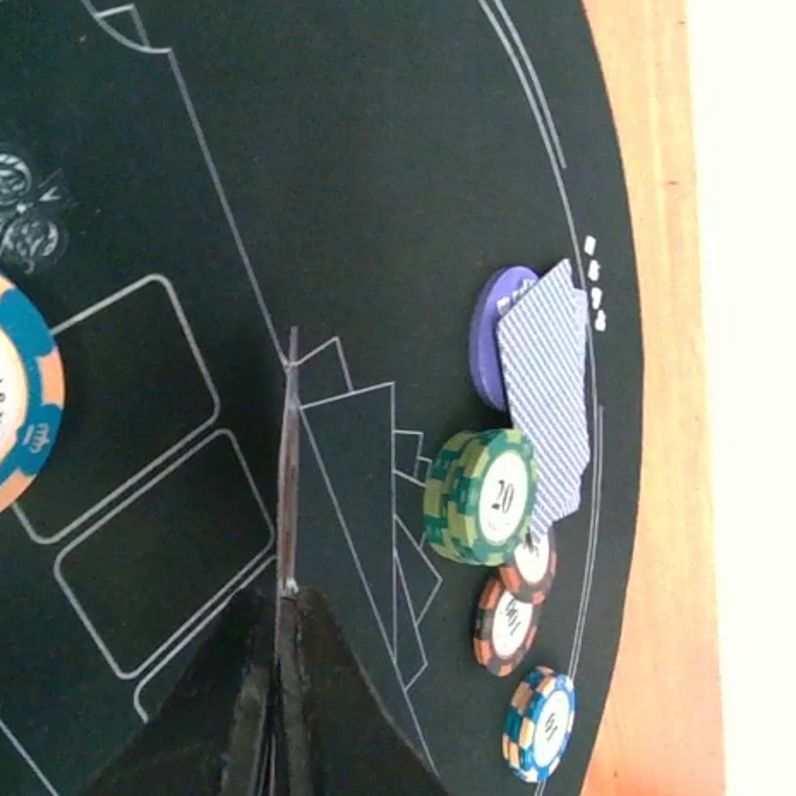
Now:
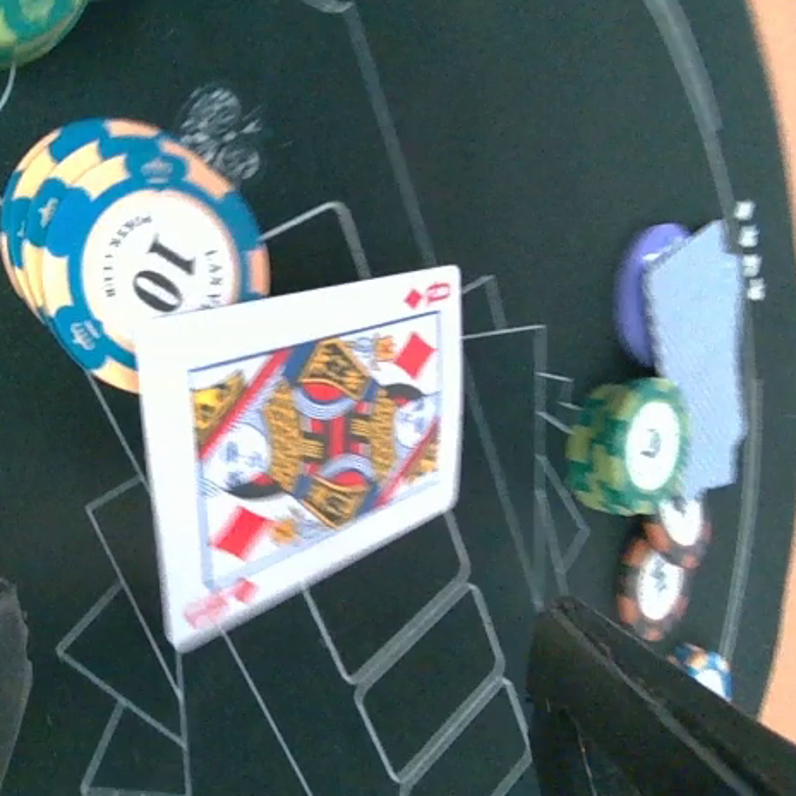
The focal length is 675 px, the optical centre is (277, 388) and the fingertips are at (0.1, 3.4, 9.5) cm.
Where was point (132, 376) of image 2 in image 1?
out of view
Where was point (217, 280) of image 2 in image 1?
out of view
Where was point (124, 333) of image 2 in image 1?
out of view
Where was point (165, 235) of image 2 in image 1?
out of view
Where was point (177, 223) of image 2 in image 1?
out of view
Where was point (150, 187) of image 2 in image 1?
out of view
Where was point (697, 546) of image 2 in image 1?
[545, 579]
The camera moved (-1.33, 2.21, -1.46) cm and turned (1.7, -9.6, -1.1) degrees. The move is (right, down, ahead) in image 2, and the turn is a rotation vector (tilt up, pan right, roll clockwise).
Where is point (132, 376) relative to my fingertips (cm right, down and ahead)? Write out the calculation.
Same point in image 1: out of view, so can't triangulate
Estimated depth ≈ 11.0 cm
Right of the camera = (x − centre x) × depth / focal length = (132 − 277) × 11.0 / 675 = -2.4 cm
Down from the camera = (y − centre y) × depth / focal length = (376 − 388) × 11.0 / 675 = -0.2 cm
From the fingertips = (right, down, depth) − fingertips = (-2.4, -0.2, 11.0) − (0.1, 3.4, 9.5) = (-2.5, -3.6, 1.5) cm
Between the fingers? no
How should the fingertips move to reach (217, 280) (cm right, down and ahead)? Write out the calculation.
Same point in image 1: out of view, so can't triangulate
Estimated depth ≈ 11.6 cm
Right of the camera = (x − centre x) × depth / focal length = (217 − 277) × 11.6 / 675 = -1.0 cm
Down from the camera = (y − centre y) × depth / focal length = (280 − 388) × 11.6 / 675 = -1.9 cm
From the fingertips = (right, down, depth) − fingertips = (-1.0, -1.9, 11.6) − (0.1, 3.4, 9.5) = (-1.1, -5.3, 2.1) cm
Between the fingers? no
